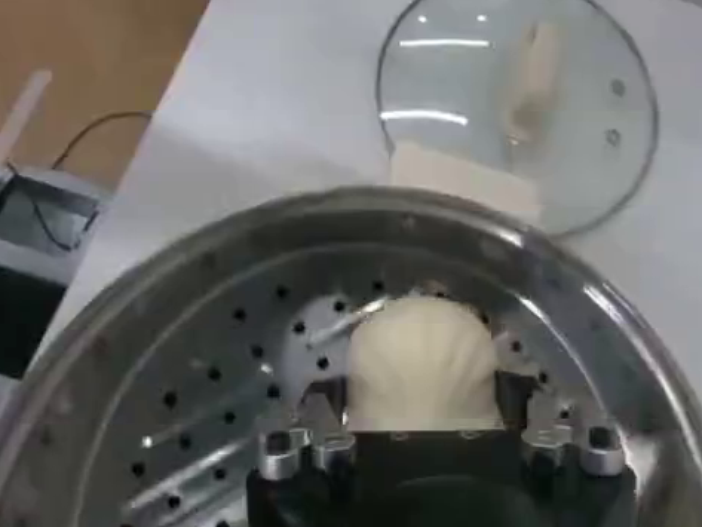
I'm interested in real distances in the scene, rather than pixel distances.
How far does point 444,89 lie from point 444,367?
1.179 feet

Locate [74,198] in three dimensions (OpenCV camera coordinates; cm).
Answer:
(-53.1, -12.6, 99.1)

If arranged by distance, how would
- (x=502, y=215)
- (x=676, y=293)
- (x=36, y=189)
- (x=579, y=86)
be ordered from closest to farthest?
1. (x=502, y=215)
2. (x=676, y=293)
3. (x=579, y=86)
4. (x=36, y=189)

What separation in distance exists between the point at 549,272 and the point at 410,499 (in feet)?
0.434

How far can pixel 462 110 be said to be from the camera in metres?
0.467

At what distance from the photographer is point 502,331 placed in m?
0.254

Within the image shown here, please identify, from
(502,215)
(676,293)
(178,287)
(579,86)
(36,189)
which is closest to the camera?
(502,215)

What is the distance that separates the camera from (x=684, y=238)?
43.2cm

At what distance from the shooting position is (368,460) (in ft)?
0.404

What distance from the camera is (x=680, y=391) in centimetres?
18.8

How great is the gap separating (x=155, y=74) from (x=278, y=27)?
36.59 inches

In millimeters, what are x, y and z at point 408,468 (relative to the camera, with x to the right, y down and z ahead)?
(15, 51, 119)

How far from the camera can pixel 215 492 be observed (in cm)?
24.4

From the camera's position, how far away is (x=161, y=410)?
25.3cm

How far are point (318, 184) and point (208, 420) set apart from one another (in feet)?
0.840

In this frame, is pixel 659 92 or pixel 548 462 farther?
pixel 659 92

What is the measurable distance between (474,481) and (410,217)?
12.8cm

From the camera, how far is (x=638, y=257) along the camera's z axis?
42.8cm

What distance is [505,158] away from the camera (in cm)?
45.2

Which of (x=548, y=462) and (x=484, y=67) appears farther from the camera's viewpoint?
(x=484, y=67)

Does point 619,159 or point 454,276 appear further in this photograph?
point 619,159

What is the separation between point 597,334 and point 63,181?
103.3 centimetres

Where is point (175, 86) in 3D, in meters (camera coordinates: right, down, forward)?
(-0.166, -0.168, 0.482)
